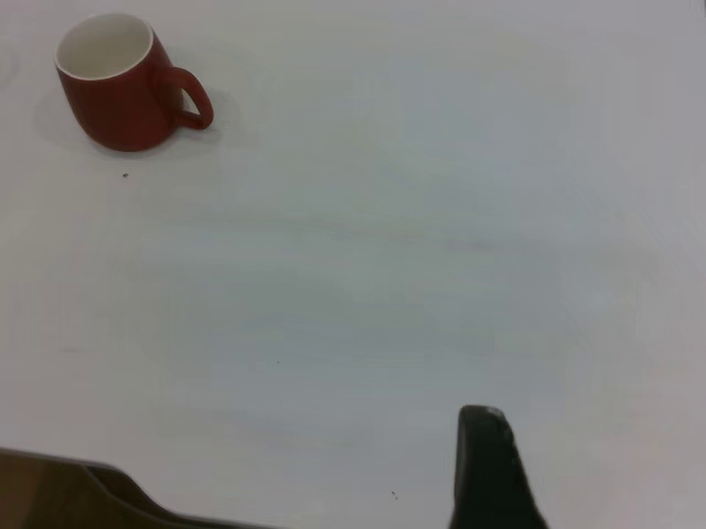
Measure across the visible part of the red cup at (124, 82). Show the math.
True size ~ 9.1 cm
Edges: (69, 104), (170, 64)
Size in the image = sqrt((170 - 69)**2 + (104 - 64)**2) = 109 px
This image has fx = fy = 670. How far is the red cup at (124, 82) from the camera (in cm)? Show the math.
Depth = focal length * true size / size in the image = 670 * 9.1 / 109 = 55.9 cm
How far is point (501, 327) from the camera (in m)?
0.509
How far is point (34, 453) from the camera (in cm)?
47.5
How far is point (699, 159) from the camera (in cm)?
57.9
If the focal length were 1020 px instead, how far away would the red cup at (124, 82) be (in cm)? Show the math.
Depth = focal length * true size / size in the image = 1020 * 9.1 / 109 = 85.2 cm
